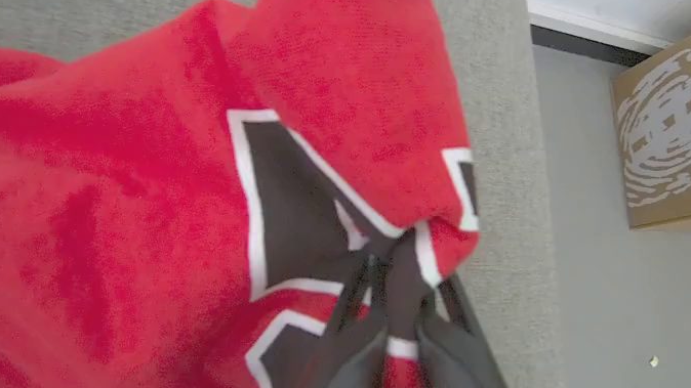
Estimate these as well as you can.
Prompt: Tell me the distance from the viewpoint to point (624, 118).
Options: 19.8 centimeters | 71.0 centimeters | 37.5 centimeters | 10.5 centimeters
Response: 71.0 centimeters

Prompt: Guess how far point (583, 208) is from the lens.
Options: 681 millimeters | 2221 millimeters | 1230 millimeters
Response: 681 millimeters

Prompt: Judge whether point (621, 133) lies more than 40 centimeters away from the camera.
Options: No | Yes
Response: Yes

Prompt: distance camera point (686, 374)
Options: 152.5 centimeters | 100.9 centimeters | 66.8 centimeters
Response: 66.8 centimeters

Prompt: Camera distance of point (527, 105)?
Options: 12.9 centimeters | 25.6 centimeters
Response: 25.6 centimeters

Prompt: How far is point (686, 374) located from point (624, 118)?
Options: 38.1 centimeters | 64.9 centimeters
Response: 38.1 centimeters

